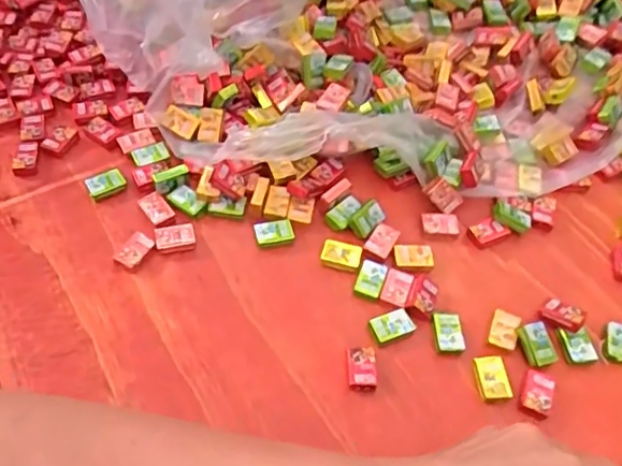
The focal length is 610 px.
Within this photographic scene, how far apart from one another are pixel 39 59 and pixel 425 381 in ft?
1.248

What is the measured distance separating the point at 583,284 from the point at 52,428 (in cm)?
34.3

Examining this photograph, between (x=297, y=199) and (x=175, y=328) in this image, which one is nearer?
(x=175, y=328)

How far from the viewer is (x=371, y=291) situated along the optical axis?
397 mm

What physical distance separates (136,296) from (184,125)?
134 mm

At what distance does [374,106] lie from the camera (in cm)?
44.5

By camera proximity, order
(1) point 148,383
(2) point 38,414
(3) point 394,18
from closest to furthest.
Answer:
(2) point 38,414, (1) point 148,383, (3) point 394,18

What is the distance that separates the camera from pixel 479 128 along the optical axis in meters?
0.470

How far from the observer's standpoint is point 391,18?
0.541 m

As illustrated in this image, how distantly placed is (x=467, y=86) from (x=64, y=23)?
334mm

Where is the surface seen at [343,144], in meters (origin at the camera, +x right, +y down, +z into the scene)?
(0.023, -0.063, 0.437)

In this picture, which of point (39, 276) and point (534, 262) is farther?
point (534, 262)

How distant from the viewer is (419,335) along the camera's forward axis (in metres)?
0.388

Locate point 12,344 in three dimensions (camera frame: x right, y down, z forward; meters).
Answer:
(-0.180, 0.067, 0.358)

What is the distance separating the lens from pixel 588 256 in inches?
17.12

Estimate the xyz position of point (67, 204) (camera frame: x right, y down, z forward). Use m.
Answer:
(-0.170, -0.020, 0.415)

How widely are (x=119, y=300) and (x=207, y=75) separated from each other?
0.181 m

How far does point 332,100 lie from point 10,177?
0.774 feet

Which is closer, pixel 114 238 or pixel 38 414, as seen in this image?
pixel 38 414

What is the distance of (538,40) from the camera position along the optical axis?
0.534m

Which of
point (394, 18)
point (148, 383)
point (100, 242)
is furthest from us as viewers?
point (394, 18)

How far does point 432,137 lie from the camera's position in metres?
0.456

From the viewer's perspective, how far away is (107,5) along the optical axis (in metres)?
0.491
